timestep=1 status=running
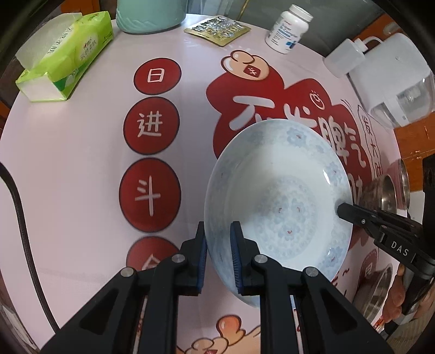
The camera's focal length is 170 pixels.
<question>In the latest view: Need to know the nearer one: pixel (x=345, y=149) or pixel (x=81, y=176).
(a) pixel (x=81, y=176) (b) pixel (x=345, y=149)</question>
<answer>a</answer>
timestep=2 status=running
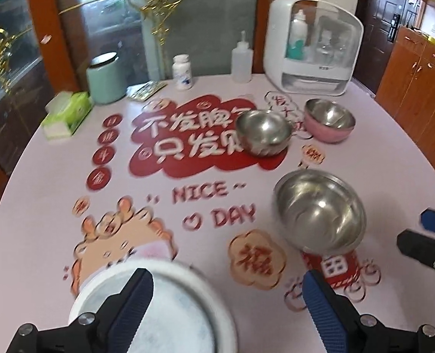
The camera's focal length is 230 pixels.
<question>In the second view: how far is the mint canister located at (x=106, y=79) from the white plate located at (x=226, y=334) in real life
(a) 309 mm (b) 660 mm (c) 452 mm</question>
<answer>b</answer>
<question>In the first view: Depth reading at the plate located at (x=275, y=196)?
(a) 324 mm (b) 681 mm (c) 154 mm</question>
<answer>c</answer>
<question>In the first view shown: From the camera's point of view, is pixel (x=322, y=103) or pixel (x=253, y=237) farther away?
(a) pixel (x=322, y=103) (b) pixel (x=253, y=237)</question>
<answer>a</answer>
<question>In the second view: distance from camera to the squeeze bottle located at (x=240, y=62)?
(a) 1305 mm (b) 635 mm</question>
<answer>b</answer>
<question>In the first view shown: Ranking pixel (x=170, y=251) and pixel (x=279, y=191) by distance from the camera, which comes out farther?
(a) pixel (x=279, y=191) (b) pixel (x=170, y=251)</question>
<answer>a</answer>
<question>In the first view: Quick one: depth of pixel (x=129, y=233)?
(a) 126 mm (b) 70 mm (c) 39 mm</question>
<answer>a</answer>
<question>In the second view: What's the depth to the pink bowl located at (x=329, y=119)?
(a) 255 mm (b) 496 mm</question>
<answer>b</answer>
